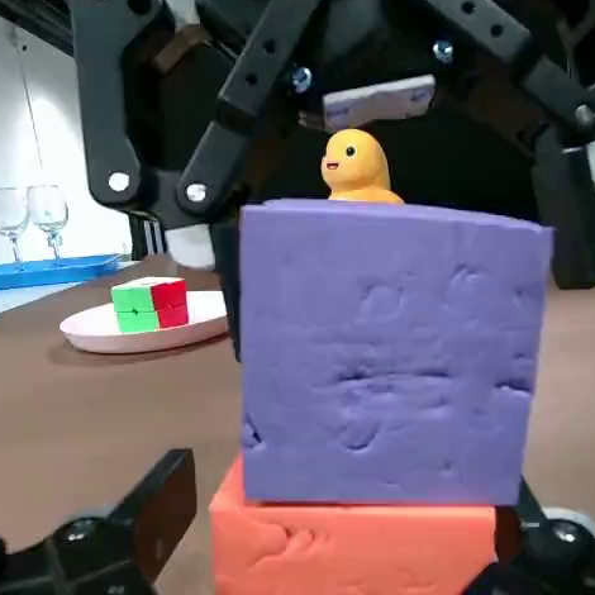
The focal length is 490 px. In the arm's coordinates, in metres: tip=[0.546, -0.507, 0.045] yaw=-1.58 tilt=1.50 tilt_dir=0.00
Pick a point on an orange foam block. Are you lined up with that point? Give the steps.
Orange foam block: pixel (275, 550)
Where the gripper would land, going straight down: (356, 579)
Error right in the picture ≈ -0.010 m
Error up in the picture ≈ -0.053 m, after correcting for the viewing angle (in raw pixels, the point is above the landing spot)
Picture right, in the arm's axes = (cos(yaw), sin(yaw)) = (cos(-1.58), sin(-1.58)) = (-0.009, -1.000)
Picture up, in the arm's axes = (-sin(yaw), cos(yaw)) = (1.000, -0.009)
Move = error right × picture right + error up × picture up = -0.010 × (-0.009, -1.000) + (-0.053) × (1.000, -0.009) = (-0.053, 0.010) m
New position = tip + move = (0.546, -0.507) + (-0.053, 0.010) = (0.493, -0.497) m
Length of the move = √((-0.053)² + 0.010²) = 0.054 m
Lined up (within 0.02 m)? 0.054 ≥ 0.02, so no
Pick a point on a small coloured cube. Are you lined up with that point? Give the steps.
Small coloured cube: pixel (148, 304)
Where the gripper would land, going straight down: (356, 579)
Error right in the picture ≈ -0.206 m
Error up in the picture ≈ 0.305 m
Picture right, in the arm's axes = (cos(yaw), sin(yaw)) = (cos(-1.58), sin(-1.58)) = (-0.009, -1.000)
Picture up, in the arm's axes = (-sin(yaw), cos(yaw)) = (1.000, -0.009)
Move = error right × picture right + error up × picture up = -0.206 × (-0.009, -1.000) + 0.305 × (1.000, -0.009) = (0.307, 0.203) m
New position = tip + move = (0.546, -0.507) + (0.307, 0.203) = (0.853, -0.304) m
Length of the move = √(0.307² + 0.203²) = 0.368 m
Lined up (within 0.02 m)? 0.368 ≥ 0.02, so no
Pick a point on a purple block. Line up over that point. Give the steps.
Purple block: pixel (390, 317)
Where the gripper would land, going straight down: (356, 579)
Error right in the picture ≈ 0.018 m
Error up in the picture ≈ -0.050 m, after correcting for the viewing angle (in raw pixels, the point is above the landing spot)
Picture right, in the arm's axes = (cos(yaw), sin(yaw)) = (cos(-1.58), sin(-1.58)) = (-0.009, -1.000)
Picture up, in the arm's axes = (-sin(yaw), cos(yaw)) = (1.000, -0.009)
Move = error right × picture right + error up × picture up = 0.018 × (-0.009, -1.000) + (-0.050) × (1.000, -0.009) = (-0.050, -0.018) m
New position = tip + move = (0.546, -0.507) + (-0.050, -0.018) = (0.496, -0.525) m
Length of the move = √((-0.050)² + (-0.018)²) = 0.053 m
Lined up to begin with (within 0.02 m)? 0.053 ≥ 0.02, so no
